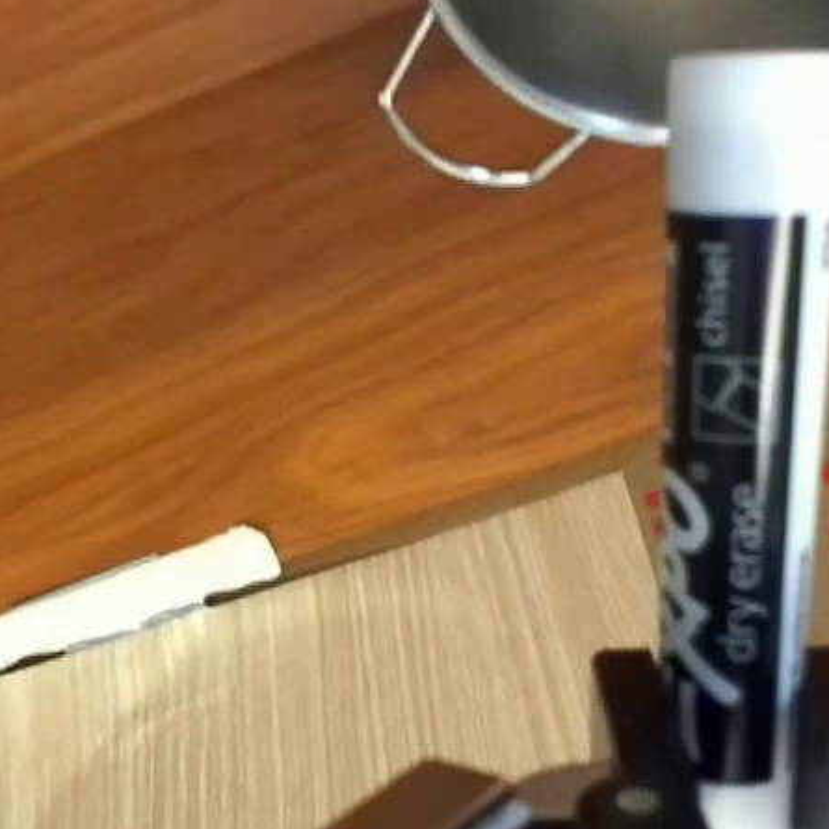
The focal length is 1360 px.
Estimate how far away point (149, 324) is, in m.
0.308
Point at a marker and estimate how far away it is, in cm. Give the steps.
Pixel: (753, 103)
Edge pixels: (662, 458), (816, 470)
Apparent span = √((816 − 662)² + (470 − 458)²) = 154 px
Physical span ≈ 1.6 cm
Depth = focal length × physical span ÷ apparent span = 1360 × 1.6 ÷ 154 = 14.1 cm
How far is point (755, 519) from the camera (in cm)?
14.7
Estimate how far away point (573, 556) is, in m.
0.374
